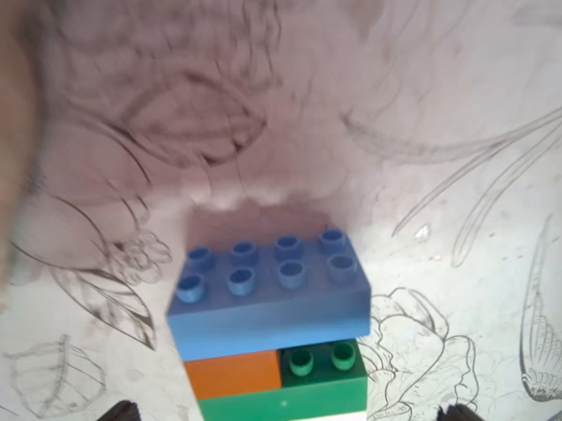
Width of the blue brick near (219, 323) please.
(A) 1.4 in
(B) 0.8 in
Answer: A
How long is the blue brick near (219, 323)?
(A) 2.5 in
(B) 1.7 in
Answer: A
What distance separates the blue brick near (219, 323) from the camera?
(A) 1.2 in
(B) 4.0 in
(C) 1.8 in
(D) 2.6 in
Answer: B
